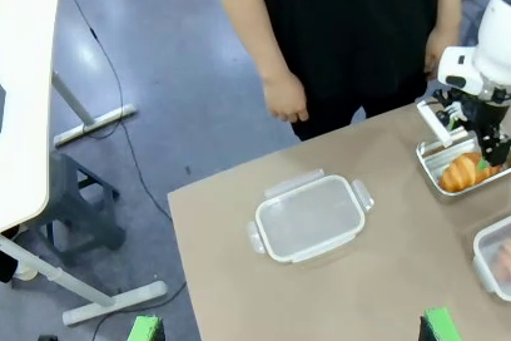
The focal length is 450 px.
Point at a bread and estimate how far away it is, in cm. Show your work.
Position in the image: (462, 173)
Edge pixels: (460, 155), (475, 184)
Apparent span = √((475 - 460)² + (184 - 155)²) = 33 px
True span ≈ 6.0 cm
Depth = focal length × true span / apparent span = 450 × 6.0 / 33 = 81.8 cm
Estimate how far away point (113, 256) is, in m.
1.870
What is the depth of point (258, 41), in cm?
75.7
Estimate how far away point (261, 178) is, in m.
0.890
